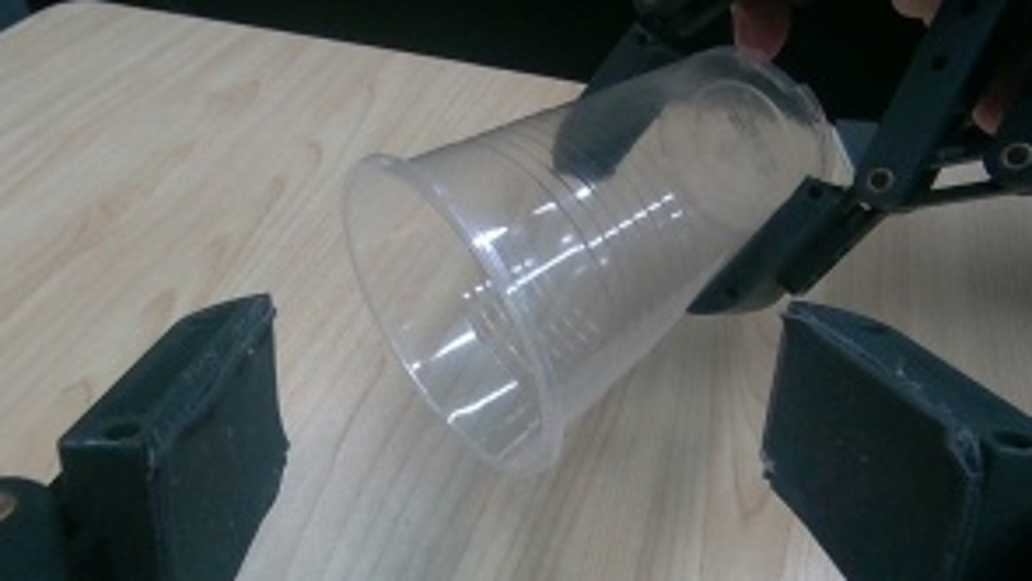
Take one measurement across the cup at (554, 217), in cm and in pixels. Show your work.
Actual span ≈ 10.0 cm
Opposite edges: (405, 365), (723, 50)
Apparent span = √((723 - 405)² + (365 - 50)²) = 448 px
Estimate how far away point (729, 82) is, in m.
0.161
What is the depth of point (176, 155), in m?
0.369
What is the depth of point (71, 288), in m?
0.301
